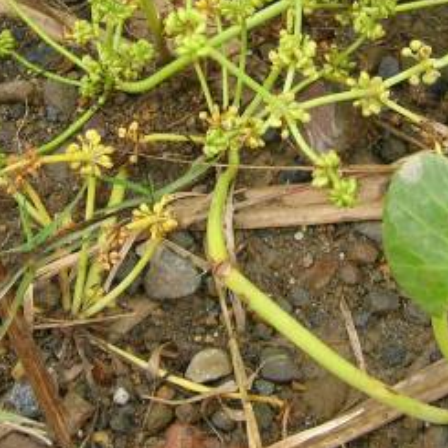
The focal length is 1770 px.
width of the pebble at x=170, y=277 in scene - 0.5 inches.
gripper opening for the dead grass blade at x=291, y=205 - 0.4 inches.
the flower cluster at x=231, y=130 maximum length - 0.5 inches.
